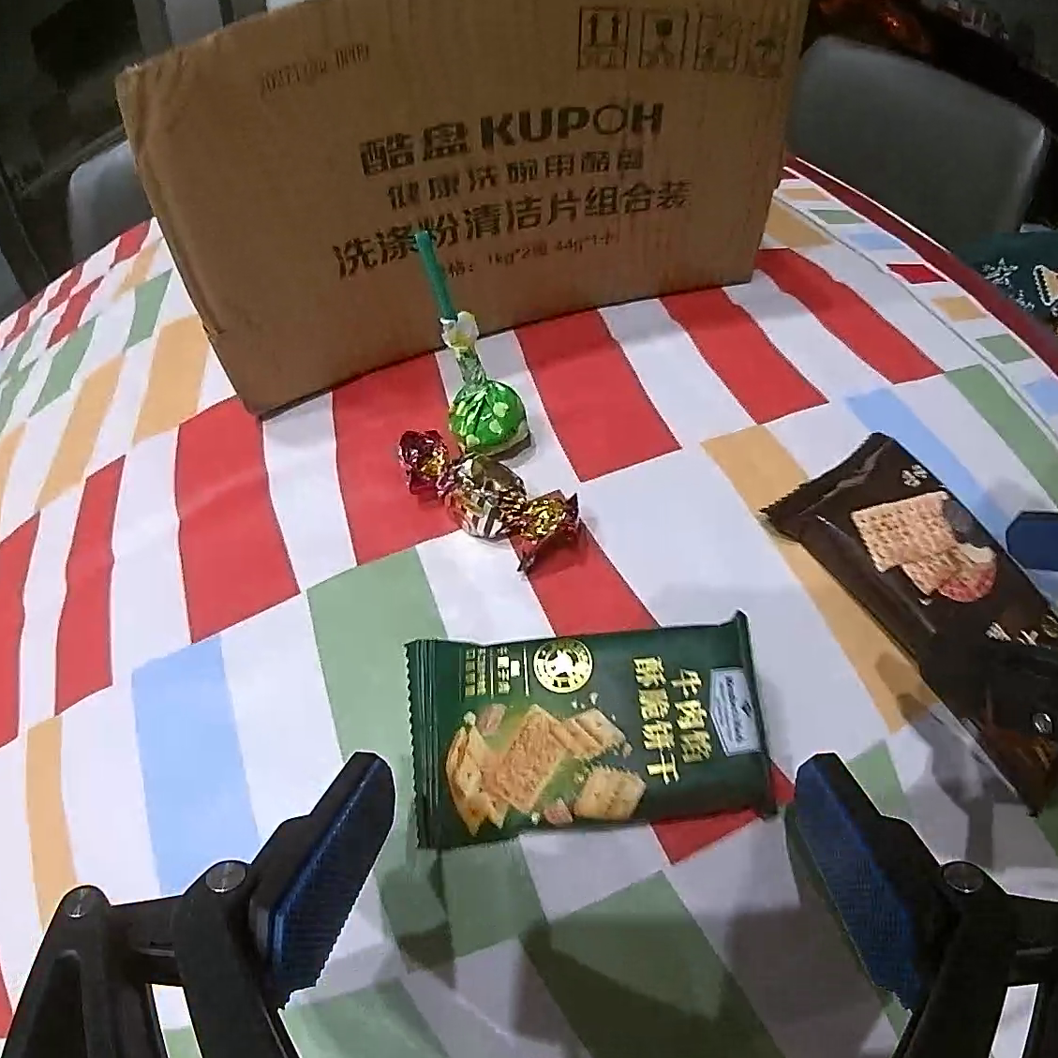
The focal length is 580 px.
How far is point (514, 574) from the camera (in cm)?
15.9
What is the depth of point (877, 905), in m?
0.070
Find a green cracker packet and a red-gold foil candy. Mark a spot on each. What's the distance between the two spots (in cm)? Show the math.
Green cracker packet: at (608, 727), depth ≈ 12.9 cm
Red-gold foil candy: at (484, 494), depth ≈ 15.1 cm
Gap in the image plane ≈ 6.6 cm
Depth gap = 15.1 − 12.9 = 2.2 cm
Straight-line distance = √(gap in the image plane² + depth gap²) = √(6.6² + 2.2²) = 7.0 cm
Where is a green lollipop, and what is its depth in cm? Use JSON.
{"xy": [488, 418], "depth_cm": 16.4}
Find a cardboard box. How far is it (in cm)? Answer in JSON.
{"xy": [582, 130], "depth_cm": 14.2}
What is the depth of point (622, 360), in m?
0.203
